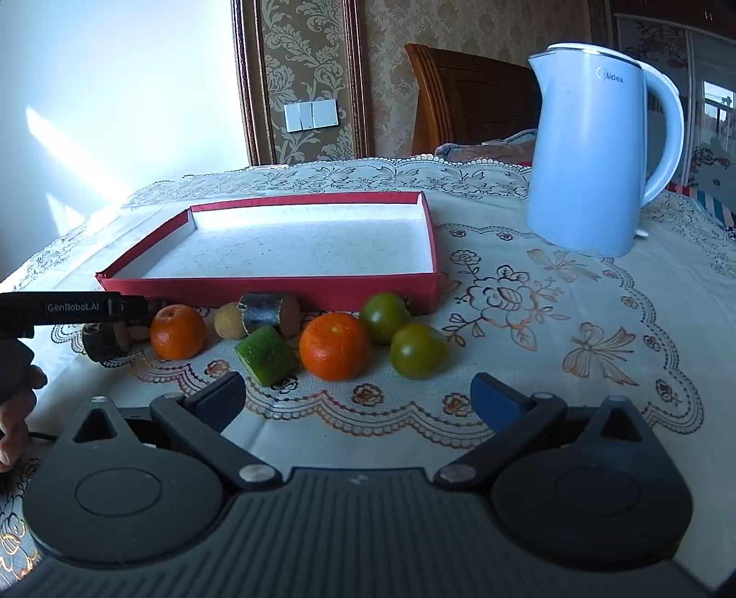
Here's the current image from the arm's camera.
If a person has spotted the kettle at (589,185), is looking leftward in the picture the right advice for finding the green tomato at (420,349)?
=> yes
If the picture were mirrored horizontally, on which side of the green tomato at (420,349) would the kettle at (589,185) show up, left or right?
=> left
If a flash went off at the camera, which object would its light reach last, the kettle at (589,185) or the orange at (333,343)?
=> the kettle
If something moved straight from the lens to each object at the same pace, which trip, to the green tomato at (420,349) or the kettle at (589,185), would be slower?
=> the kettle
